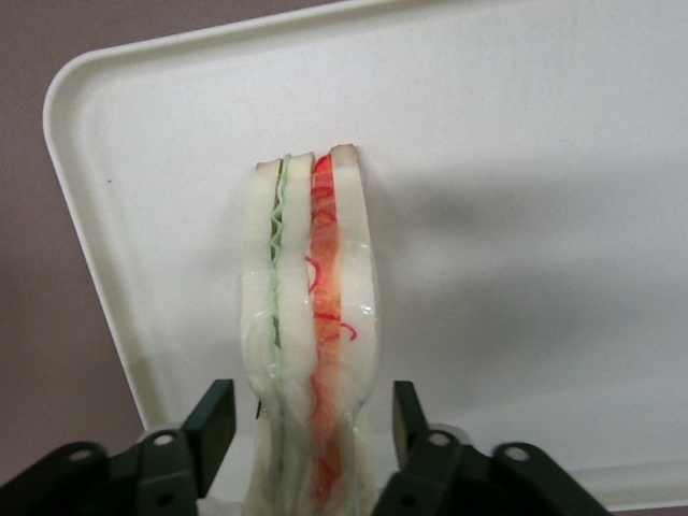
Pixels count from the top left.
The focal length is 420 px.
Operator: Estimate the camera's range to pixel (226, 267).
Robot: around 20.7 cm
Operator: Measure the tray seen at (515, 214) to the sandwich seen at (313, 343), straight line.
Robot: around 11.5 cm
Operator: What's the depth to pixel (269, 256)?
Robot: around 15.2 cm
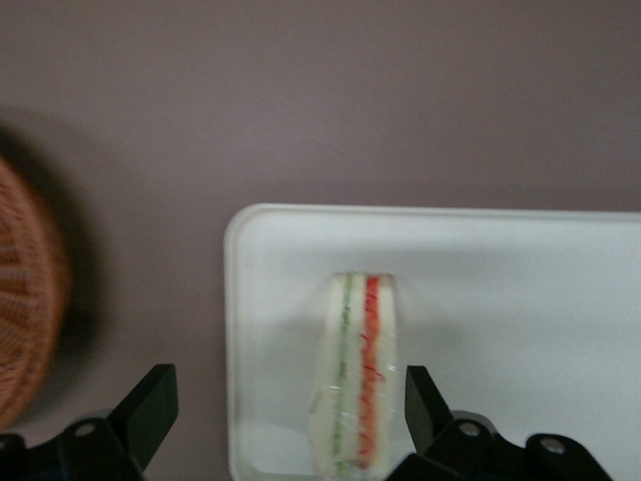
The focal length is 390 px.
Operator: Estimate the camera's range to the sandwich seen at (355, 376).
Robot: around 28.7 cm
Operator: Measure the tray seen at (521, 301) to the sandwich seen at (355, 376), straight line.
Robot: around 15.3 cm
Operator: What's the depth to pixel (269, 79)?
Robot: around 30.9 cm
